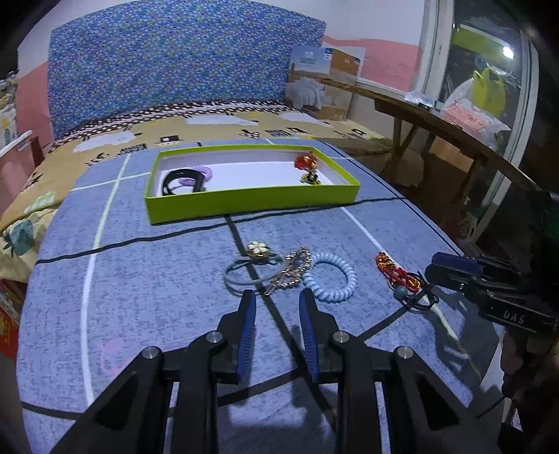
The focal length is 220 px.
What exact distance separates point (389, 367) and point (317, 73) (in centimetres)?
148.6

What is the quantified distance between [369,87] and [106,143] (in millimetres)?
1571

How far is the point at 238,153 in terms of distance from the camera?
341 millimetres

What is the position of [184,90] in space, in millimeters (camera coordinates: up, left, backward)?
(945, 581, -1023)

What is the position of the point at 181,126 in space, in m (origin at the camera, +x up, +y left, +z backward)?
(0.484, 0.405, -0.759)

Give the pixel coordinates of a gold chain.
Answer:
(295, 269)

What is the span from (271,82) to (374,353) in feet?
5.520

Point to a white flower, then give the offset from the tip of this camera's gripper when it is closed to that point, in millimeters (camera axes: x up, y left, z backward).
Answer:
[258, 250], offset (26, 16, -60)

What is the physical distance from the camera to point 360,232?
254 millimetres

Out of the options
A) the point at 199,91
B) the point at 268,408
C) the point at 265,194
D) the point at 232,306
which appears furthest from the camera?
the point at 199,91

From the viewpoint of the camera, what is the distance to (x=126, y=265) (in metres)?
0.164

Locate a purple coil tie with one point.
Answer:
(187, 182)

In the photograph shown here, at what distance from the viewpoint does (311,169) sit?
1.206ft

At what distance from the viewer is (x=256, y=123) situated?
887mm

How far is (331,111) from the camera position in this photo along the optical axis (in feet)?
3.983

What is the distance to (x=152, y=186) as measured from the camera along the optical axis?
22.9 cm

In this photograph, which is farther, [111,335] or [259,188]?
[259,188]

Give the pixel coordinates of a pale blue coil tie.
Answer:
(330, 277)

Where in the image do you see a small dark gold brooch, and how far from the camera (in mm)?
[309,179], 319 mm

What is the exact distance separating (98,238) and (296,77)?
61.06 inches

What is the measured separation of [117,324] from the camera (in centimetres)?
12.2

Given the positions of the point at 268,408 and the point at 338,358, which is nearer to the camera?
the point at 338,358
